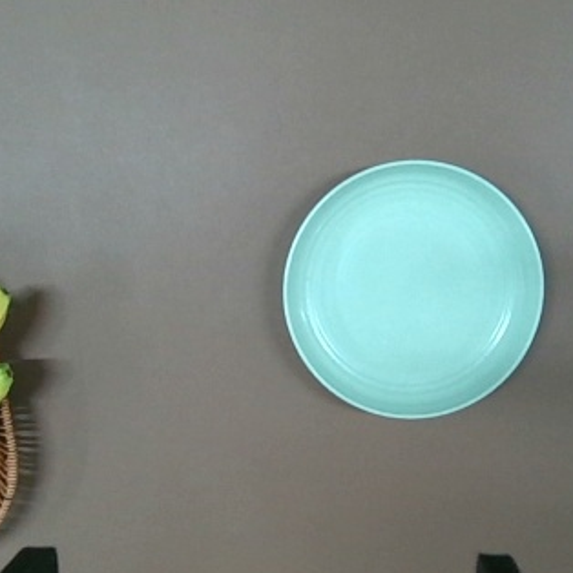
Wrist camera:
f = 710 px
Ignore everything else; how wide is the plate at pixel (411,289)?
199 millimetres
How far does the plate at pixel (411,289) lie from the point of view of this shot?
561 millimetres
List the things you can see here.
A light turquoise plate, part of a wicker basket, two partly visible green items, and two black gripper tips.
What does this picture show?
A round, pale turquoise plate sits on a plain grey-brown surface, with part of a woven basket and some green items at the left edge and dark gripper tips at the bottom.
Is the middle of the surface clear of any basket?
Yes, it is clear.
